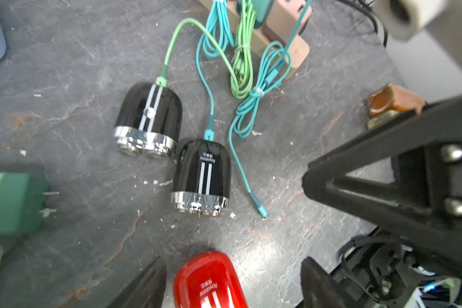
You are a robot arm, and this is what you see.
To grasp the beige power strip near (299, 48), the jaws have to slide right.
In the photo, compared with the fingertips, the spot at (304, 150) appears higher.
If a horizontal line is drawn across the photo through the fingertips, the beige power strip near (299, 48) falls above it.
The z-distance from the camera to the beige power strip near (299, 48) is 26 cm.
